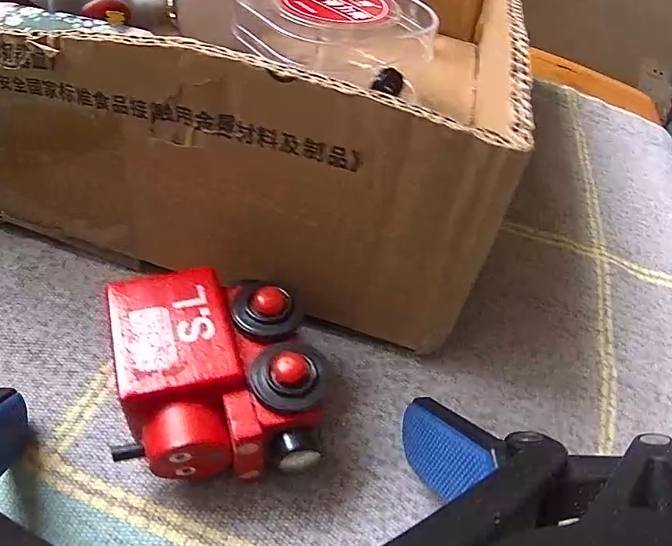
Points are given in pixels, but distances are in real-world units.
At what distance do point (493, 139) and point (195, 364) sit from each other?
3.28 inches

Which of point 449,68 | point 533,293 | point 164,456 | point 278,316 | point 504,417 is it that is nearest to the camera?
point 164,456

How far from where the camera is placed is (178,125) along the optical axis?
0.138m

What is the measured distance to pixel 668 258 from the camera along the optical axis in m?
0.240

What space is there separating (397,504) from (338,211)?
0.250 feet

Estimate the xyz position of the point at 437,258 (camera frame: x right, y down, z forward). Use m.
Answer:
(0.026, -0.003, 0.145)

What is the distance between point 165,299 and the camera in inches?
5.53

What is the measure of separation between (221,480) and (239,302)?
0.150 feet

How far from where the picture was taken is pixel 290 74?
4.80 inches

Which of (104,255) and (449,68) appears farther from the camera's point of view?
(449,68)

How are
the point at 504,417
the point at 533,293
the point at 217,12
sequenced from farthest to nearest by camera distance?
the point at 217,12
the point at 533,293
the point at 504,417

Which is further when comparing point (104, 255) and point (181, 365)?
point (104, 255)

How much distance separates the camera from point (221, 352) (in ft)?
0.434

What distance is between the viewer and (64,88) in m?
0.136

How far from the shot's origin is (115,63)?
0.127m

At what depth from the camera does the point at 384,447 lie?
0.508 ft

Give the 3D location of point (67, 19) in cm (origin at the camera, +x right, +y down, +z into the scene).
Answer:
(-9.4, -9.3, 18.1)

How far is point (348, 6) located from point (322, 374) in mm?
150

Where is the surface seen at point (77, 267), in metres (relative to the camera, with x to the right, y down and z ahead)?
(-0.084, -0.002, 0.177)

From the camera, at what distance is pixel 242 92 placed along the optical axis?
0.416ft

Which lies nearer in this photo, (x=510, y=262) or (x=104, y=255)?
(x=104, y=255)

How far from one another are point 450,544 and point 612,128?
320mm

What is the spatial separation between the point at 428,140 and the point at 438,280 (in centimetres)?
4.0
